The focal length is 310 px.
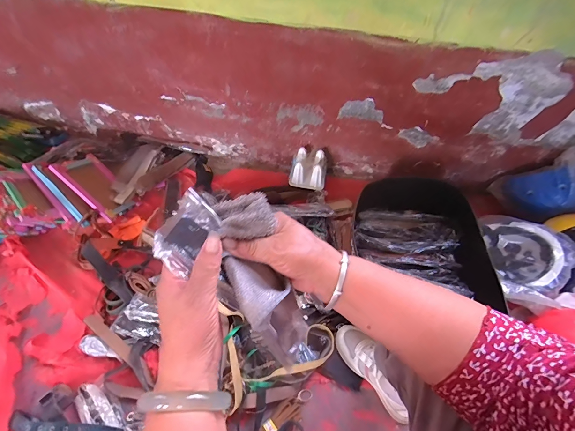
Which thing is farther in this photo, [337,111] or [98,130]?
[98,130]

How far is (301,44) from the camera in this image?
81.5cm

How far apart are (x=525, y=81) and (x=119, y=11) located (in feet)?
3.597

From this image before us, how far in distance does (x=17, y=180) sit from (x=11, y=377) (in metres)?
0.505

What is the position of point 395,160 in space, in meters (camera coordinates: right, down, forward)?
(0.375, -0.191, 1.078)

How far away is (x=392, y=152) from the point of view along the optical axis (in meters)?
1.056

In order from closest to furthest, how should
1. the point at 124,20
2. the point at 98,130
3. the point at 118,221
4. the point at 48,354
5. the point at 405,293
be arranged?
the point at 405,293
the point at 48,354
the point at 124,20
the point at 118,221
the point at 98,130

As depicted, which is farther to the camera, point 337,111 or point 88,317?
point 337,111

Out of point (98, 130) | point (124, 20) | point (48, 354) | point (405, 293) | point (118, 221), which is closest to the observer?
point (405, 293)

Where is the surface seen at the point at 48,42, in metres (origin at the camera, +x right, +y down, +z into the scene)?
(-0.721, -0.524, 0.940)

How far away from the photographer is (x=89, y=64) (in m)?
0.977

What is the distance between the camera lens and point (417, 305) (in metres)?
0.308

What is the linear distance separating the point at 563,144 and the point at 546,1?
464mm

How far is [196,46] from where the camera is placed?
34.53 inches

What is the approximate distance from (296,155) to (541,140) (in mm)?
747

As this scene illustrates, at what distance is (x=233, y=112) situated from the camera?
3.371 feet

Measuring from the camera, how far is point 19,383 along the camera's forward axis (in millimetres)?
727

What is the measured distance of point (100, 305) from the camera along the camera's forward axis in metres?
0.843

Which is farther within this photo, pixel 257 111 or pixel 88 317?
pixel 257 111

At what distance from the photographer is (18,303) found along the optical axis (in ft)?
2.754

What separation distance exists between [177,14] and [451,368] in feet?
3.170

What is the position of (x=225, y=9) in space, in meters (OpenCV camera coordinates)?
(-0.160, -0.529, 0.797)

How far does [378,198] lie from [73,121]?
1.170 m
